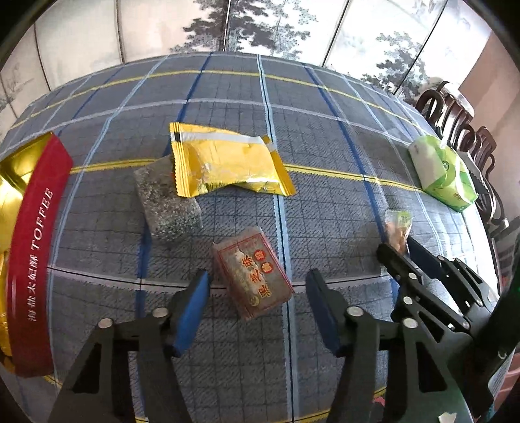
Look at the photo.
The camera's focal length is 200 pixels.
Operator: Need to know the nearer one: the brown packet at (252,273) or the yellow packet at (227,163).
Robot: brown packet
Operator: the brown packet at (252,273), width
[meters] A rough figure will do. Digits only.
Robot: 0.04
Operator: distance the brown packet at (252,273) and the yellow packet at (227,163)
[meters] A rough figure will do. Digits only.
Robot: 0.08
